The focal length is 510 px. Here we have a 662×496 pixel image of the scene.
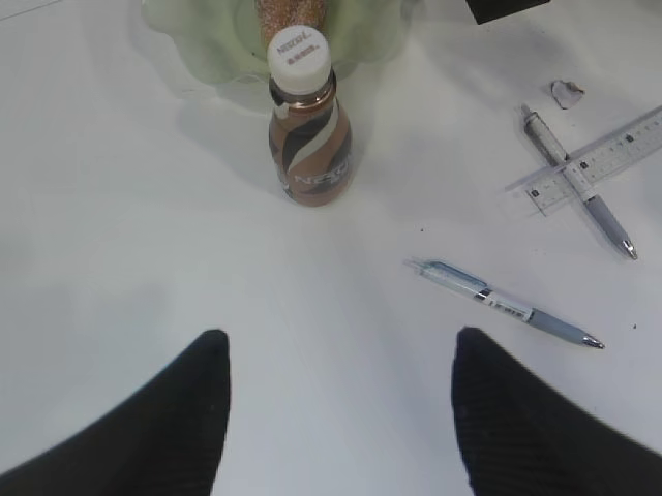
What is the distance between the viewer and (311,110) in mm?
281

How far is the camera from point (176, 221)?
404 millimetres

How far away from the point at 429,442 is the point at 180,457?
303 mm

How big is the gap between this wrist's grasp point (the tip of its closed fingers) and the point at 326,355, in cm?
25.9

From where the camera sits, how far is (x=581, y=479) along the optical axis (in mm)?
63

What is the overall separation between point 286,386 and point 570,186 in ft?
0.882

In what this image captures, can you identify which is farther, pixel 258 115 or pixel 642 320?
pixel 258 115

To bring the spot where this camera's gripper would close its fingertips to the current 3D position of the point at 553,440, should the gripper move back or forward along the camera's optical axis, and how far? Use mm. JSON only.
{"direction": "back", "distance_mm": 47}

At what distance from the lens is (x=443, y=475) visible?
0.350 meters

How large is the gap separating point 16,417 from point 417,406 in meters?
0.286

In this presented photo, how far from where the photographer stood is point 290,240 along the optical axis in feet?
1.305

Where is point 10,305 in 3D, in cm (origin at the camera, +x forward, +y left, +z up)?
(38.9, 24.3, -5.6)

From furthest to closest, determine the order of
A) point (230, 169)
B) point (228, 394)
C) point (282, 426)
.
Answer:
point (230, 169) → point (282, 426) → point (228, 394)

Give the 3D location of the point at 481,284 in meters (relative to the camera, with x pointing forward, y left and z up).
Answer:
(0.379, -0.111, -0.040)

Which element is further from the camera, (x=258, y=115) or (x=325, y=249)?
(x=258, y=115)

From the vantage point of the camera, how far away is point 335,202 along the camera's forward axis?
40.6 centimetres

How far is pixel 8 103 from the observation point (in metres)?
0.436

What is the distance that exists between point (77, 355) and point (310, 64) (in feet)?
0.909

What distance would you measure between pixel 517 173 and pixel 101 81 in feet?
1.174

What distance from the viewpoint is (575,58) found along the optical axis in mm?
438

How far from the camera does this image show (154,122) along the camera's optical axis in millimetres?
429

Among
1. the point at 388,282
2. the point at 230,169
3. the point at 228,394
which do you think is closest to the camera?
the point at 228,394

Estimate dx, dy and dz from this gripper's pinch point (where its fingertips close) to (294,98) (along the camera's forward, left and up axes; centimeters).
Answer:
(15.3, 2.3, 10.3)

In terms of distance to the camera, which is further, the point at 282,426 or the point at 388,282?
the point at 388,282

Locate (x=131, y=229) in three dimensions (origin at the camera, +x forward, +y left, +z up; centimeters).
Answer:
(40.3, 15.8, 0.1)

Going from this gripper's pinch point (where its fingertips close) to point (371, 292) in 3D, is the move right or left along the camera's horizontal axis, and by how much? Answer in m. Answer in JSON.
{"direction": "right", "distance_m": 0.028}

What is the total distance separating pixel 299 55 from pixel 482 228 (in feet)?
0.698
